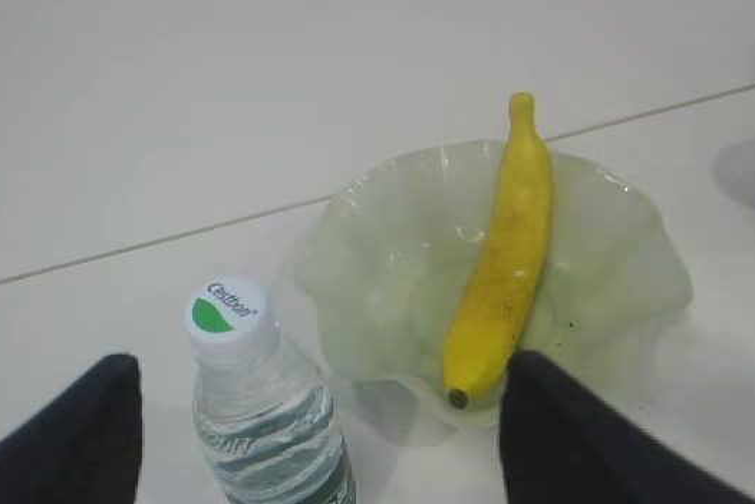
Q: State the gripper-frame displacement from the fingertips to the bottle. I need it in millimetres.
A: Left 18 mm, down 103 mm and forward 123 mm
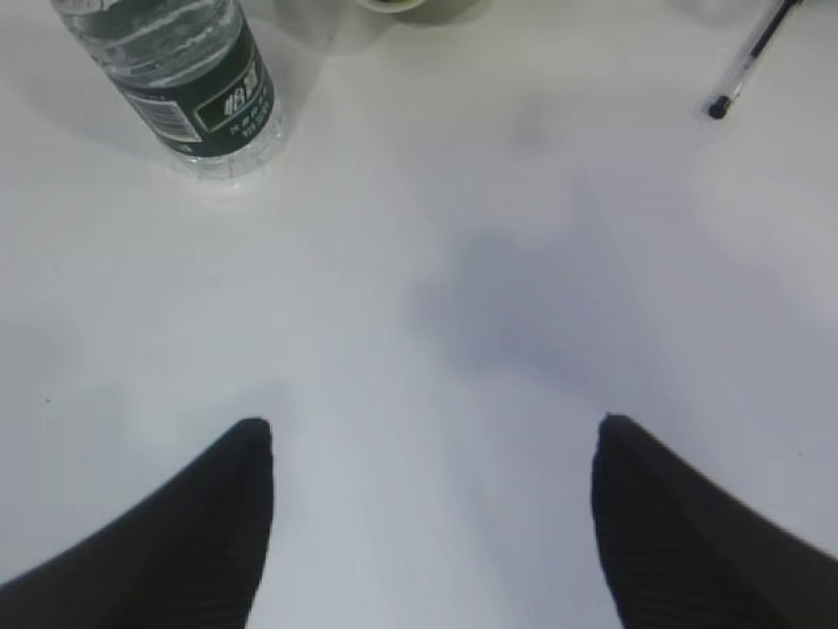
Q: State the gripper-frame displacement from the fingertips to the bottle. I need it in millimetres.
A: Left 88 mm, up 67 mm and forward 144 mm
